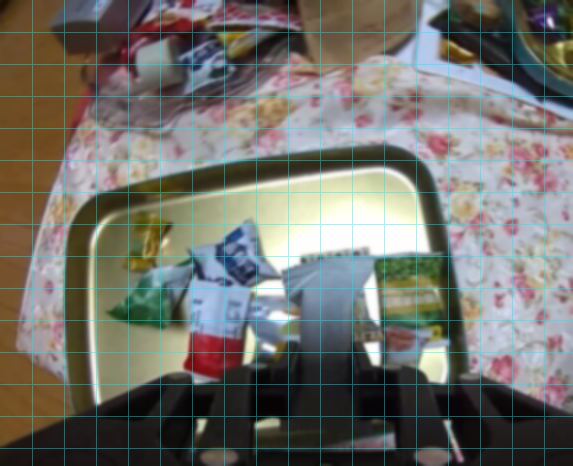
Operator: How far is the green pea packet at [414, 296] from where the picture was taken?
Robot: 24.5 cm
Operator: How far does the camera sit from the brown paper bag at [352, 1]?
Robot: 26.3 cm
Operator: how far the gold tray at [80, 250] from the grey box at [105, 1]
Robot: 25.2 cm
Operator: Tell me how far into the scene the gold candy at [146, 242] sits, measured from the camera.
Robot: 27.8 cm
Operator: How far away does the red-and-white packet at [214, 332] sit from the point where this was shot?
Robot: 25.0 cm
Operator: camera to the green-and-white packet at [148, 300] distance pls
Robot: 25.2 cm
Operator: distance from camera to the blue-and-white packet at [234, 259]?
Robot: 25.8 cm
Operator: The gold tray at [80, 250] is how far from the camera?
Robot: 28.7 cm
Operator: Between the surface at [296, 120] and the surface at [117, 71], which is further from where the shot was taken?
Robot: the surface at [117, 71]
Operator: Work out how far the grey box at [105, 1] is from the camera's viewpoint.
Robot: 28.2 cm
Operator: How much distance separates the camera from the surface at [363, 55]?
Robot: 30.0 cm
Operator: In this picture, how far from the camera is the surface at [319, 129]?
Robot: 29.7 cm
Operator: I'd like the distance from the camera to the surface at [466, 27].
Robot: 28.5 cm
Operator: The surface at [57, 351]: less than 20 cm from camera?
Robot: no
